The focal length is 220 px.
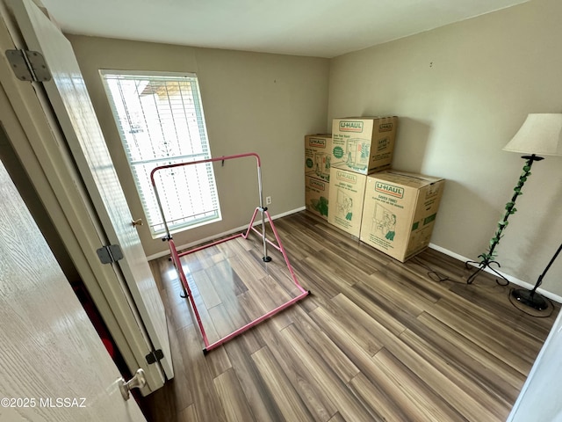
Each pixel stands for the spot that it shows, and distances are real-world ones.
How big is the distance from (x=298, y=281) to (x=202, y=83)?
2263mm

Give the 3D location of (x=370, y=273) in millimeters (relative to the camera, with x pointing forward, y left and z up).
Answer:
(2244, -889, -627)

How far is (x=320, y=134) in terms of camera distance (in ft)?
11.0

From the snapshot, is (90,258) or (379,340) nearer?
(90,258)

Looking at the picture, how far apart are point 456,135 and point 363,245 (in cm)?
143

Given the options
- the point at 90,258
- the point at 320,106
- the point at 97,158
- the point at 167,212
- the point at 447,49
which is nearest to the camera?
the point at 90,258

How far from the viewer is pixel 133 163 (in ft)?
7.52

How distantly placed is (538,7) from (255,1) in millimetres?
1940

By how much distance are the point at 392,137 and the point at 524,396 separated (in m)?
2.31

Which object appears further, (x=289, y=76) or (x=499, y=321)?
(x=289, y=76)

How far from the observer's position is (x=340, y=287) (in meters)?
2.08

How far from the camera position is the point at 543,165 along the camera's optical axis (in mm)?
1720

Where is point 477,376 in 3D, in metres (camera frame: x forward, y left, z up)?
(1.38, -1.20, -1.01)

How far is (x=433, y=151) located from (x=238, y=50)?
2.35 m

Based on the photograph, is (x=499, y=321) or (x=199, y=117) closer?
(x=499, y=321)

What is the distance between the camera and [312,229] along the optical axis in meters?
3.15

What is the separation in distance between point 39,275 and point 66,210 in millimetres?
551

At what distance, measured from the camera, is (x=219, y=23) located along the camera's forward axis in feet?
5.57

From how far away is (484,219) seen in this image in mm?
2125

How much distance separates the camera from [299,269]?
2336mm

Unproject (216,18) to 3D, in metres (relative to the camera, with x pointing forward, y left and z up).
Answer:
(1.60, 0.46, 1.37)

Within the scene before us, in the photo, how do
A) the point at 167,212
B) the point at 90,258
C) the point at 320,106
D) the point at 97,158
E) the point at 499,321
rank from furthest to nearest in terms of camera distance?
the point at 320,106 > the point at 167,212 > the point at 499,321 > the point at 97,158 > the point at 90,258

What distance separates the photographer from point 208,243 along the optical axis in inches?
113
